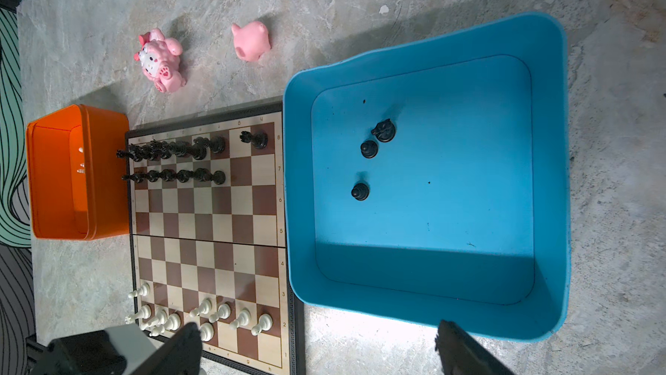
Input: To withdraw sideways from the blue tray @ (x=453, y=204), should the gripper move to the left or to the right?
Output: left
Input: Consider the board @ (x=205, y=224). Is the blue tray @ (x=453, y=204) to its right or its left in the image?
Output: right
Input: Using the blue tray @ (x=453, y=204) as the baseline, is the board @ (x=205, y=224) closer to the camera or farther from it?
Output: farther
